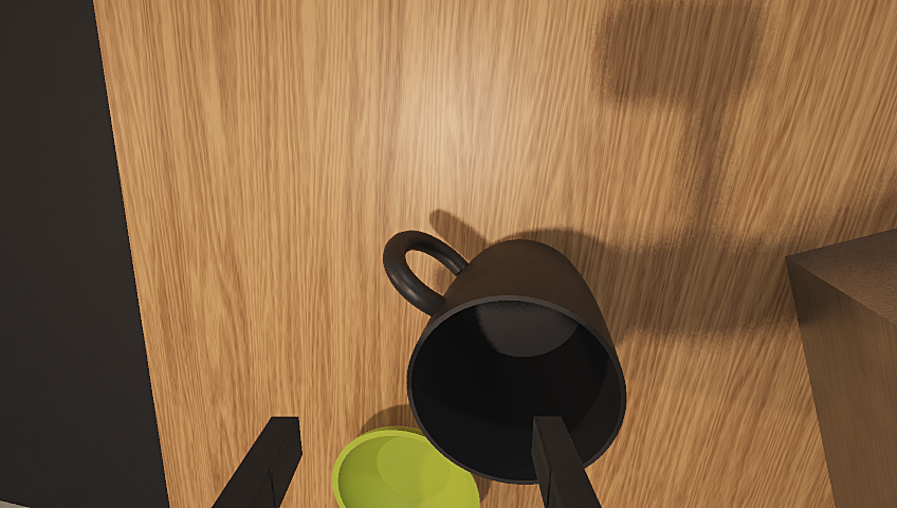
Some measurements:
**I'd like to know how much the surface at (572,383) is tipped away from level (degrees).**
86 degrees.

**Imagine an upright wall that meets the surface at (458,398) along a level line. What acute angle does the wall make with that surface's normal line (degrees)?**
88 degrees.

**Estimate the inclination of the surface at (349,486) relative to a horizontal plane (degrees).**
57 degrees.

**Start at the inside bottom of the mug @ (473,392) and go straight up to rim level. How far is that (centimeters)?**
9.1 centimetres.

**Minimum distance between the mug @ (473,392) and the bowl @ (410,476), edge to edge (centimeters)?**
5.3 centimetres.

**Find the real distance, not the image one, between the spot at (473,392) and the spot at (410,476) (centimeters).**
11.7 centimetres.

